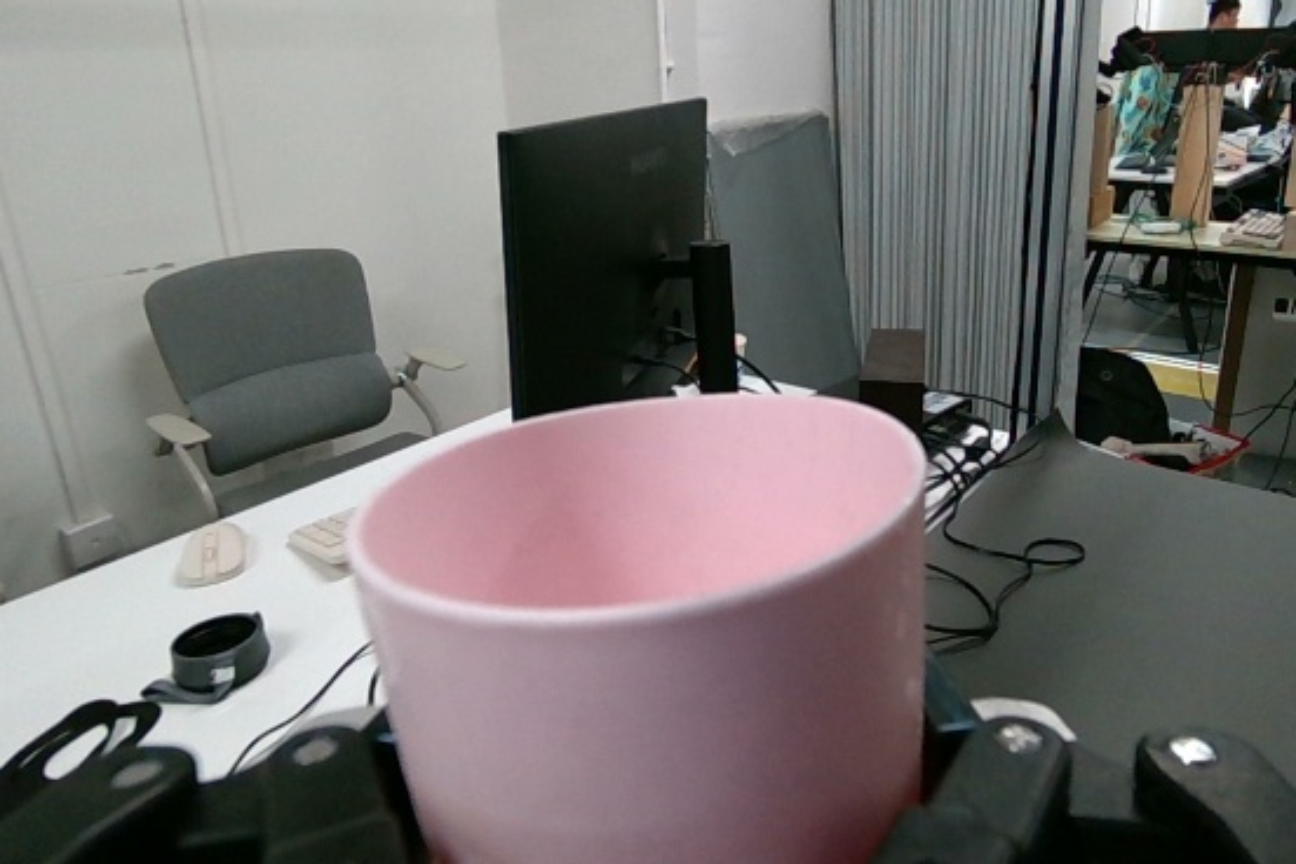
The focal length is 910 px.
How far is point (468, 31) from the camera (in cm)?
248.0
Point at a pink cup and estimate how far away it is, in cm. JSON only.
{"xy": [644, 611], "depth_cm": 8.4}
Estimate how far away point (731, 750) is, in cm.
8.8
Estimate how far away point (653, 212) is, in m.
0.940
